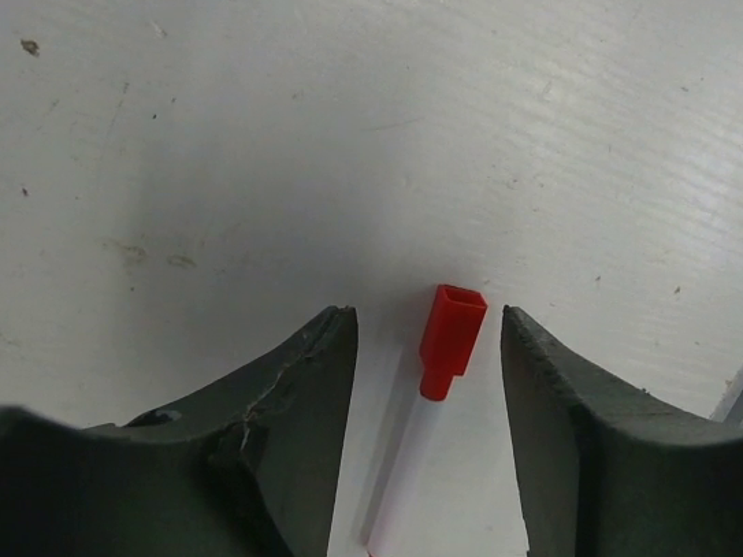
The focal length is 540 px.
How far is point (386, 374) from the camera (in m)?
0.168
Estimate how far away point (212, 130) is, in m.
0.135
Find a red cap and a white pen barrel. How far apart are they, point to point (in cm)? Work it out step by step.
Red cap: pixel (457, 315), depth ~ 15.2 cm
White pen barrel: pixel (400, 493), depth ~ 18.6 cm
Difference across the image ~ 6.8 cm
Depth difference = 18.6 - 15.2 = 3.4 cm
Distance = sqrt(difference across the image**2 + depth difference**2) = sqrt(6.8**2 + 3.4**2) = 7.6 cm
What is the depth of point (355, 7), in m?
0.131
